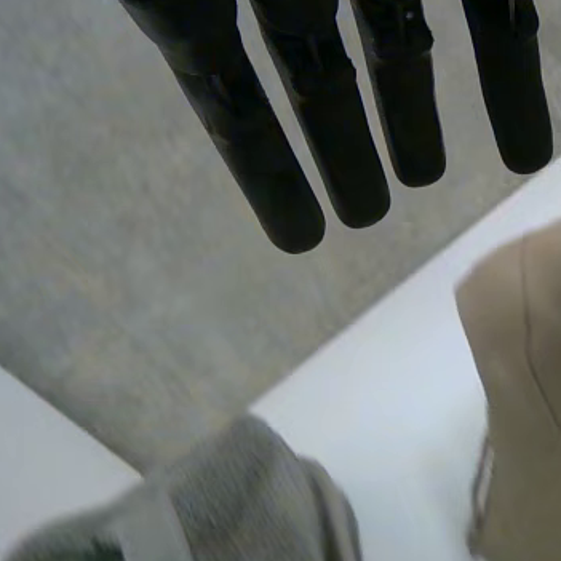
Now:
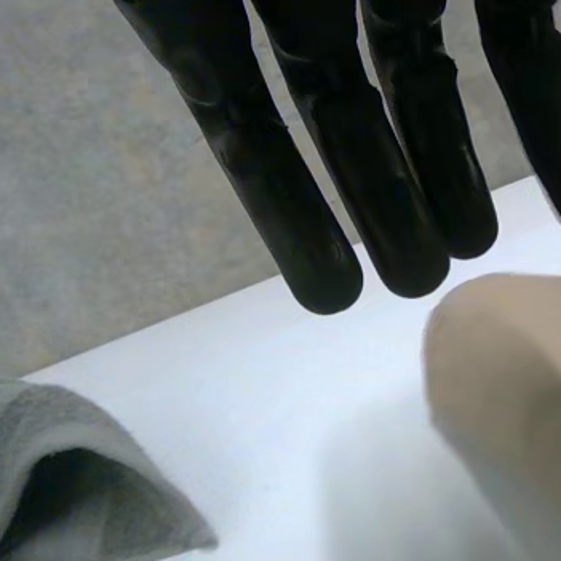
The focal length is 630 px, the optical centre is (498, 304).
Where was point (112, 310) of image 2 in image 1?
[267, 357]
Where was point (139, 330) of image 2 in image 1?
[296, 368]
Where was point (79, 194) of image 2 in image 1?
[209, 255]
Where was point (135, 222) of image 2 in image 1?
[265, 267]
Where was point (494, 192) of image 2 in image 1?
out of view
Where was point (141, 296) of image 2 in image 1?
[289, 336]
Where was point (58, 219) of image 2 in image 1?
[197, 285]
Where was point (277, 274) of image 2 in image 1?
[406, 278]
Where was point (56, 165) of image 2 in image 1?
[182, 233]
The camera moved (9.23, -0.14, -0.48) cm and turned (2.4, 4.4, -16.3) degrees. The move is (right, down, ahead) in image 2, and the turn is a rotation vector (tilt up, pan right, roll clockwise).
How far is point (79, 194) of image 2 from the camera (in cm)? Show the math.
Match in image 1: (209, 255)
Lens distortion: too large to triangulate
Estimated depth ≈ 58.0 cm
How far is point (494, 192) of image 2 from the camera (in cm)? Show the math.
Match in image 1: out of view, so can't triangulate
Estimated depth ≈ 68.9 cm
